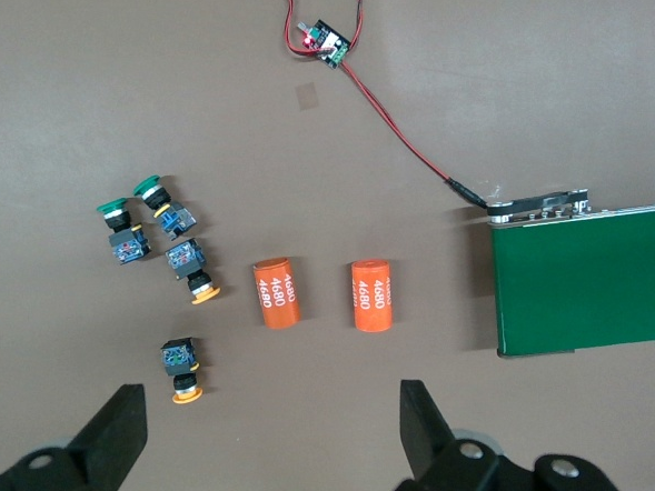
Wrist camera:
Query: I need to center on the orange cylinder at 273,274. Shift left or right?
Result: I'm going with left.
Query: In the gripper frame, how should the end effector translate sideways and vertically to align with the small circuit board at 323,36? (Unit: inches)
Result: You'd move 1.3 in right and 10.1 in up.
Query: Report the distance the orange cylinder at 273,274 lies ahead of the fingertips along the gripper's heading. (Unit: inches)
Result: 13.9 in forward.
